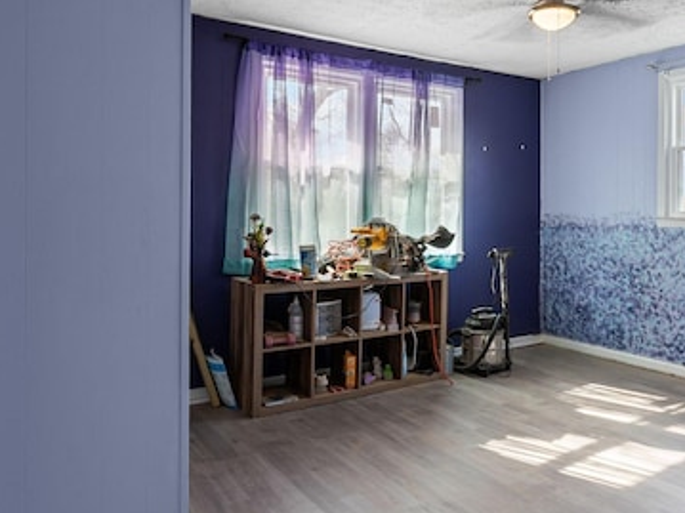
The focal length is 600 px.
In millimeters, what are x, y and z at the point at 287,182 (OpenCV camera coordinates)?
(-353, -495, 4030)

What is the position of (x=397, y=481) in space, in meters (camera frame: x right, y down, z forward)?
(0.25, 0.97, 2.63)

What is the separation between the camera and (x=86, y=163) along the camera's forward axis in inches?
45.7

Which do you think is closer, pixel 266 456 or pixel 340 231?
pixel 266 456

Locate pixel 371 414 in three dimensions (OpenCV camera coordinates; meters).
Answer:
(0.18, 0.92, 3.55)

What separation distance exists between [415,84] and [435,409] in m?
2.40

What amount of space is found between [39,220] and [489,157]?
14.1ft

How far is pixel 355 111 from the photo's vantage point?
4.30m

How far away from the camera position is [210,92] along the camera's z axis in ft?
12.7

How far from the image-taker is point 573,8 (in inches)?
115

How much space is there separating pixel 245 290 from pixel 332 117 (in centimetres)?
139

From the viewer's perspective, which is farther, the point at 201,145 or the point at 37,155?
the point at 201,145

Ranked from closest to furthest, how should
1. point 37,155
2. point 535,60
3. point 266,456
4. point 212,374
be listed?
point 37,155
point 266,456
point 212,374
point 535,60

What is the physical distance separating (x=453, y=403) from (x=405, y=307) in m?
0.80

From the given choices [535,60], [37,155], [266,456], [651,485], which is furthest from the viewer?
[535,60]

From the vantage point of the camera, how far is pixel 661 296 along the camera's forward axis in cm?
427

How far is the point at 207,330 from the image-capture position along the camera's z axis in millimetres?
3958

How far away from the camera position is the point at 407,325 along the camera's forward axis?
4.29 metres

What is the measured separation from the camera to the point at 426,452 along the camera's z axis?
2.95 metres

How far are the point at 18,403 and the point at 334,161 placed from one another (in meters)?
3.30

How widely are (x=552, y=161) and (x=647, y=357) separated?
1.84 meters

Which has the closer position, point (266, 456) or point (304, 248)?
point (266, 456)

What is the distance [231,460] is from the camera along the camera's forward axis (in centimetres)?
294
